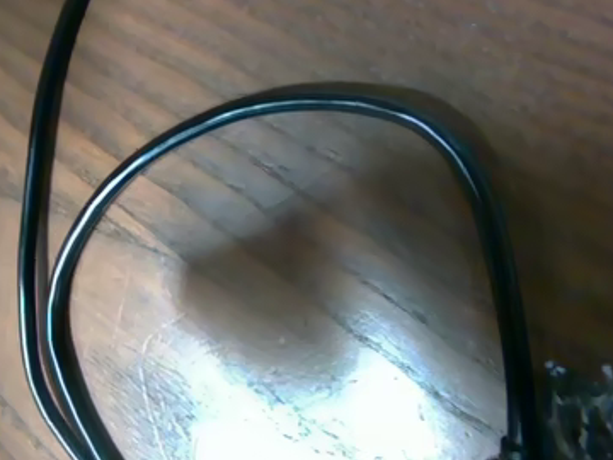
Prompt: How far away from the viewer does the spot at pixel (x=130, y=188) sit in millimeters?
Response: 128 millimetres

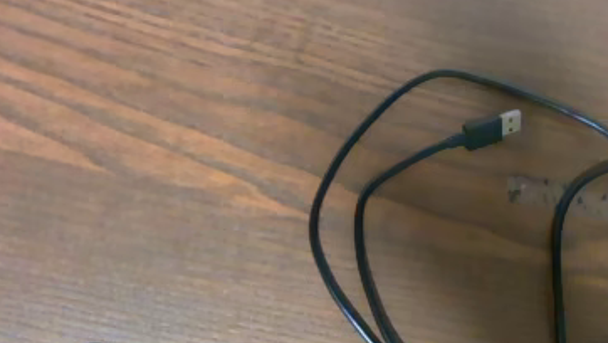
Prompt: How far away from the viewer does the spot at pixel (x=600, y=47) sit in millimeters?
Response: 317 millimetres

